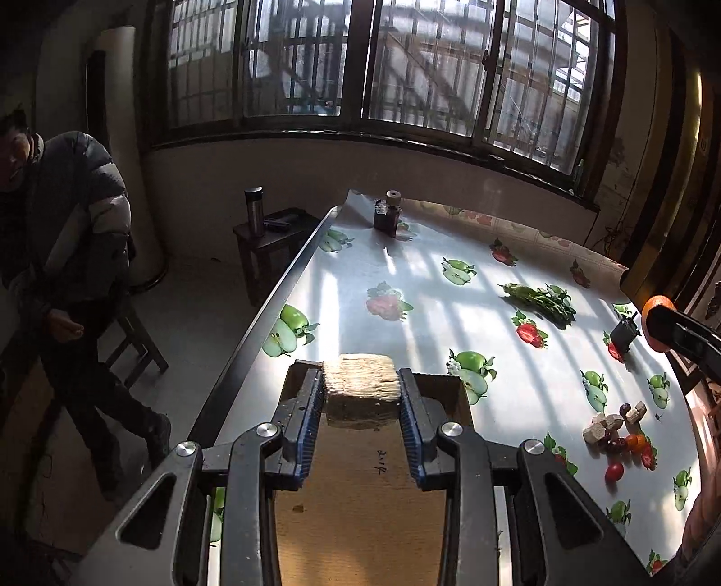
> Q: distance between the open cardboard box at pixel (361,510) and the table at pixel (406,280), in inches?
Around 15.1 inches.
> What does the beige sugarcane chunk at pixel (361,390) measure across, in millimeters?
Approximately 28 millimeters.
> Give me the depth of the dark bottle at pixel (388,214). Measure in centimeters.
Approximately 59.0 centimeters.
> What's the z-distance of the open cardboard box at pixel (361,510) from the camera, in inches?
Approximately 8.5 inches.
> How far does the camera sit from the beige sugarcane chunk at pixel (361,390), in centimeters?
Maybe 10.0 centimeters.
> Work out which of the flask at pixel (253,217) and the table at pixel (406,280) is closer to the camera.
The table, I think.
